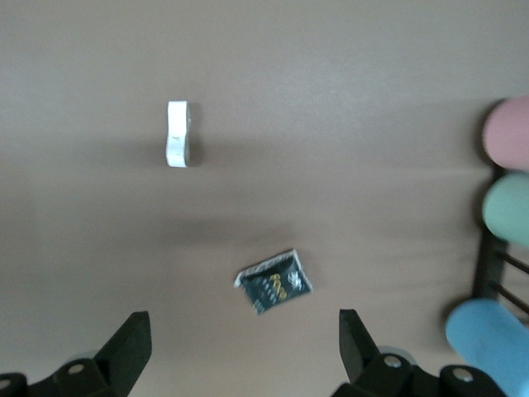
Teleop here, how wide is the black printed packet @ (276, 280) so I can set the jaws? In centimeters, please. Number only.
7.1
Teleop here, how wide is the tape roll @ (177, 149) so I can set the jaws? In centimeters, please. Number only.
2.2
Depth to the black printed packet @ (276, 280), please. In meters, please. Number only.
0.368
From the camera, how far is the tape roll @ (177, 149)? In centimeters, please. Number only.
35.1
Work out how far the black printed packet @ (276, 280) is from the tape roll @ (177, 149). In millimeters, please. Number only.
185
